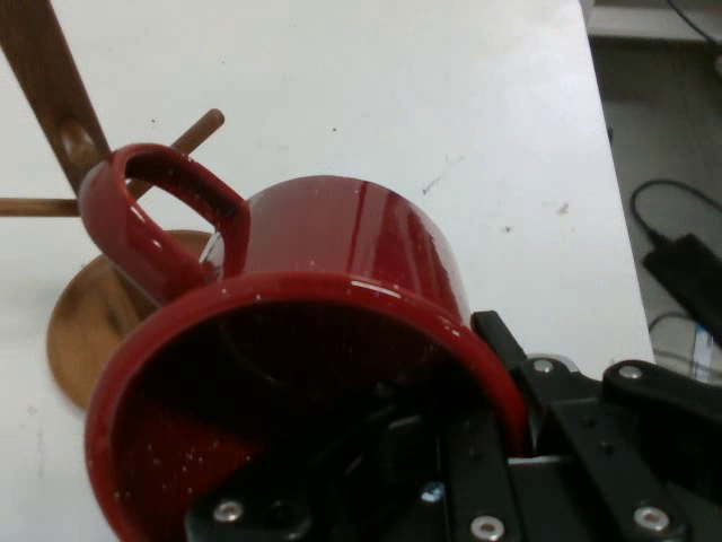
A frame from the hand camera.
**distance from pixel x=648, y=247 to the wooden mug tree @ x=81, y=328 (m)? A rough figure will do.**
0.98 m

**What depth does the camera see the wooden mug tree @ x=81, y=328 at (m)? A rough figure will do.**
0.45 m

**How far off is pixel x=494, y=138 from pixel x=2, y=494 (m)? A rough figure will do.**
0.44 m

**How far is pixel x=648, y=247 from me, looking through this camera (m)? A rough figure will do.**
1.17 m

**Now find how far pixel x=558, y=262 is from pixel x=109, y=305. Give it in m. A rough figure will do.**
0.32 m

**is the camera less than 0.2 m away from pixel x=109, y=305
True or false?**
false

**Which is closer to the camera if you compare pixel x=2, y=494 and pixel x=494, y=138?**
pixel x=2, y=494

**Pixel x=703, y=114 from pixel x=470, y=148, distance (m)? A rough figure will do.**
0.99 m

